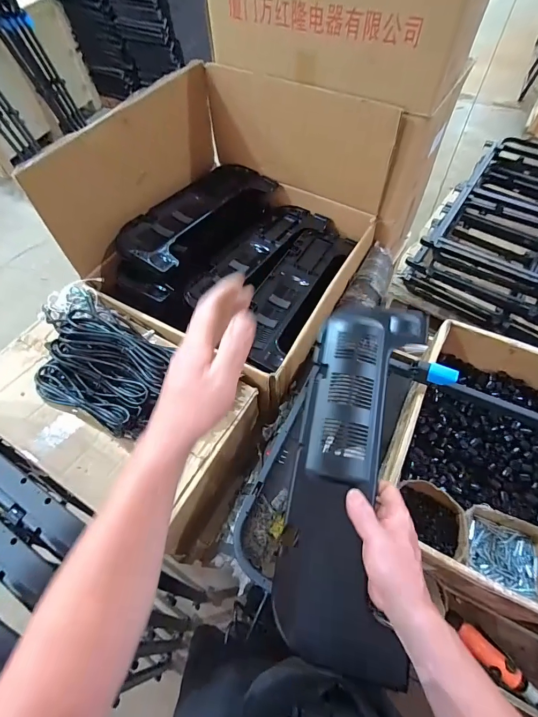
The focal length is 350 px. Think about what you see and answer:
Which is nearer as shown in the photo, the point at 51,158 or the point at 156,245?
the point at 51,158

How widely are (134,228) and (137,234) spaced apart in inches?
0.64

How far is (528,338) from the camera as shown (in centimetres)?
160.6

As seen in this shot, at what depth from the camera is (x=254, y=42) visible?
770 mm

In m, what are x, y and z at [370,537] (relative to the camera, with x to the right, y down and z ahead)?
(0.119, 0.212, 0.415)

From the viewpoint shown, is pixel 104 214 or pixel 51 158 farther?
pixel 104 214

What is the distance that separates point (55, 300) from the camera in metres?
0.807

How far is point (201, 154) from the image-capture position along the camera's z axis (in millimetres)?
1012

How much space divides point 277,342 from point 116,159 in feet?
1.752

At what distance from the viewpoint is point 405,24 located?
2.085 feet

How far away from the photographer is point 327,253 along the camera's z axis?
3.172 feet

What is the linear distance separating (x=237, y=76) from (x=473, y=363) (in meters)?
0.923

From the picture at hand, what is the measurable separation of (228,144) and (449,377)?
2.825ft

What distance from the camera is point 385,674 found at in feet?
1.328

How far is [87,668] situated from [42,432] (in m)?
0.508

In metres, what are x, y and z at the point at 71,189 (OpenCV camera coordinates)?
(-0.402, -0.342, 0.712)

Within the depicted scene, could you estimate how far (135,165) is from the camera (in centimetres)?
82.1

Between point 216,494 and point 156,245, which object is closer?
point 216,494

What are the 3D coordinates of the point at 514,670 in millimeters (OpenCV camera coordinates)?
(448, 569, 640)

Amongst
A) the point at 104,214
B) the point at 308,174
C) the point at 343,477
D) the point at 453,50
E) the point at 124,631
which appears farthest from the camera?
the point at 308,174

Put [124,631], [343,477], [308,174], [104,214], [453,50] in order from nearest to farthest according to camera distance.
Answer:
[124,631] < [343,477] < [453,50] < [104,214] < [308,174]

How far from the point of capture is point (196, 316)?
1.130ft

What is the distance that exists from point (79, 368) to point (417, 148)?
865mm
